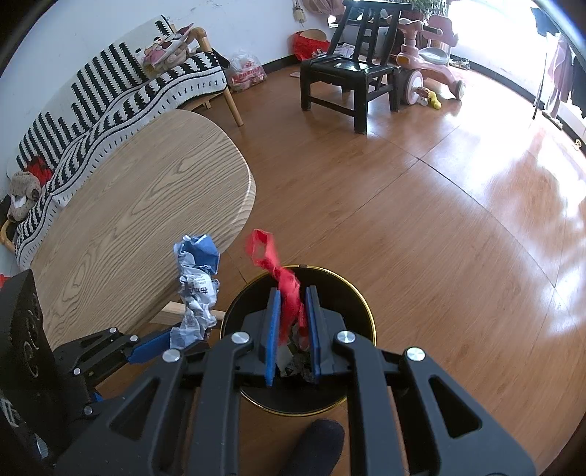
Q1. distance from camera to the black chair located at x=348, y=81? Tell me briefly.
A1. 76.5 centimetres or so.

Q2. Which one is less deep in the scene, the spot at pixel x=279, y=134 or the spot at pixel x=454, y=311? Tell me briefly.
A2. Looks like the spot at pixel x=454, y=311.

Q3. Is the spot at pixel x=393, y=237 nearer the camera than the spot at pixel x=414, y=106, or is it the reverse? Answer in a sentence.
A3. The spot at pixel x=393, y=237 sits closer.

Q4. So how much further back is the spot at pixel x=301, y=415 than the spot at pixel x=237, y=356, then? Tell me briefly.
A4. About 18.0 centimetres further away.

